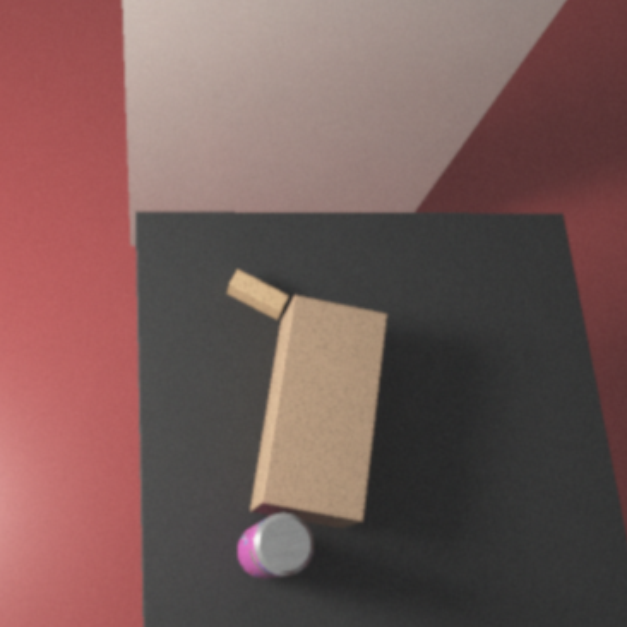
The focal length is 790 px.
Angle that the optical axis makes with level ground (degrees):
67°
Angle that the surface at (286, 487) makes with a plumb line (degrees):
90°
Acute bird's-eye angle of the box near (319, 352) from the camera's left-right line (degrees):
82°
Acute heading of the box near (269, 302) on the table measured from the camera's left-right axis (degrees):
25°
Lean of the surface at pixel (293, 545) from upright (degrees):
90°
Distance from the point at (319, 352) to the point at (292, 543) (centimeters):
20.1 cm
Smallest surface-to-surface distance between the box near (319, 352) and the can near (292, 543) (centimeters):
1.1 cm
